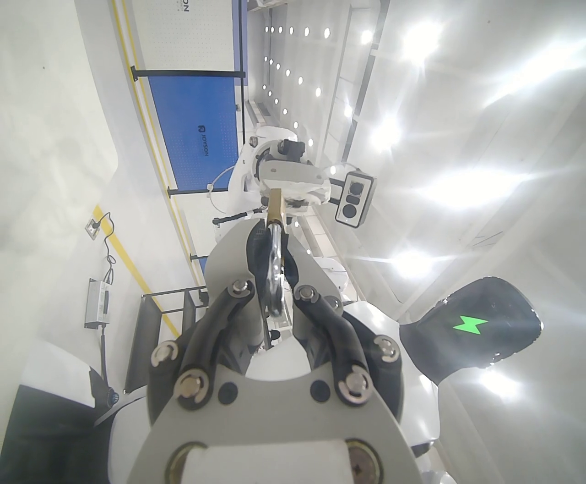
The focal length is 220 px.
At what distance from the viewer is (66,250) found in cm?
32.6

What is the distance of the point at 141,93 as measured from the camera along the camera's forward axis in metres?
2.323

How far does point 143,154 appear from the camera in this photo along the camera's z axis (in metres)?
2.454

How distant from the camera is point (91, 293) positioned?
1228mm

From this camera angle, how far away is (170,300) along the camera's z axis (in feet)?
8.421

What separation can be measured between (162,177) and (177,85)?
121.3 cm

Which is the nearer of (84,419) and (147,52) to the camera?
(84,419)

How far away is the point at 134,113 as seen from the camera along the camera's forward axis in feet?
7.424

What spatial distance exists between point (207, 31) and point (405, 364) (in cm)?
303.2

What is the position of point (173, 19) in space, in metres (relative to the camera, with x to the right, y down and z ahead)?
(-1.076, -2.144, 1.938)

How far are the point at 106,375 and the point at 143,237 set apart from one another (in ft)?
4.252

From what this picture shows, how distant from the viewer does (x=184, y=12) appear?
191.1cm

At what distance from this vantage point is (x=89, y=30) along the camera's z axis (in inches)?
57.88

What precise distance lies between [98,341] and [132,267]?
74.7 centimetres

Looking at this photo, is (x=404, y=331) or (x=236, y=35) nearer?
(x=404, y=331)

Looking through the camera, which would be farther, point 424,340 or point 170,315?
point 170,315

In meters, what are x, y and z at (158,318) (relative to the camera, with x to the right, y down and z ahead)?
(-1.268, 0.764, 2.153)
